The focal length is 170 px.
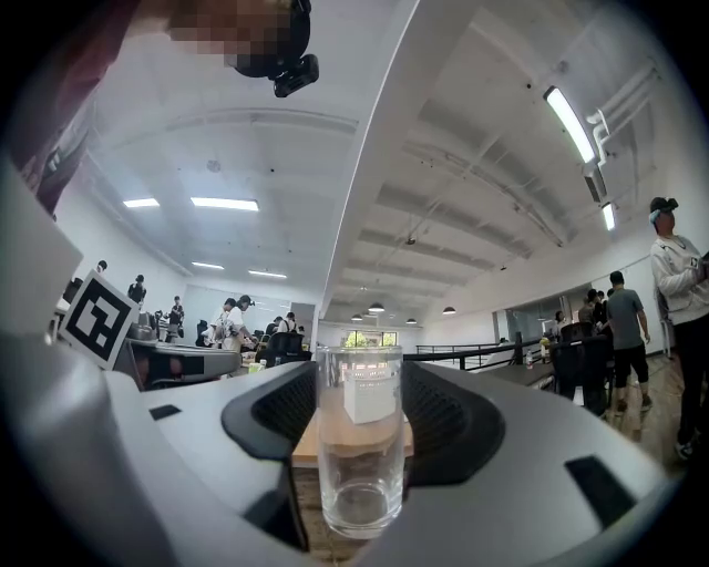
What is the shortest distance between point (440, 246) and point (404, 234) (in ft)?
3.813

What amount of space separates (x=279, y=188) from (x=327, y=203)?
0.945 metres

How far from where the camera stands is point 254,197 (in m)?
2.851

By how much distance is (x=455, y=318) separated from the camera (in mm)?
6144

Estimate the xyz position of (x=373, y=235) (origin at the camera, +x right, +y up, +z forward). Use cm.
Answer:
(32.9, 124.7, 413.2)

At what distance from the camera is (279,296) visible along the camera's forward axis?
5497mm

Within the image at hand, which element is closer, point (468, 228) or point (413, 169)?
point (413, 169)

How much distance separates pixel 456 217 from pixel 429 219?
2.152 ft

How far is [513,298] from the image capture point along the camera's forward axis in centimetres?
430.7

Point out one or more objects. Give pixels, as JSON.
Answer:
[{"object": "clear drinking glass", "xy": [360, 437]}]

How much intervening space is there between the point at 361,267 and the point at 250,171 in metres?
3.879

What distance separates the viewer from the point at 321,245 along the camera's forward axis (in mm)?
4535

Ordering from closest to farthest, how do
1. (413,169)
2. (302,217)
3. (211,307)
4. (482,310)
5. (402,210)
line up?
1. (413,169)
2. (402,210)
3. (302,217)
4. (211,307)
5. (482,310)

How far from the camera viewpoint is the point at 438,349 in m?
6.330

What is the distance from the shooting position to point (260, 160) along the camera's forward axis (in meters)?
2.097

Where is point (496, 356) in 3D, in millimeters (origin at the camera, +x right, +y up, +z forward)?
(3598, -1887, 3549)

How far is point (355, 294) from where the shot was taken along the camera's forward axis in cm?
696.4

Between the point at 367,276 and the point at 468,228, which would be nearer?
the point at 468,228
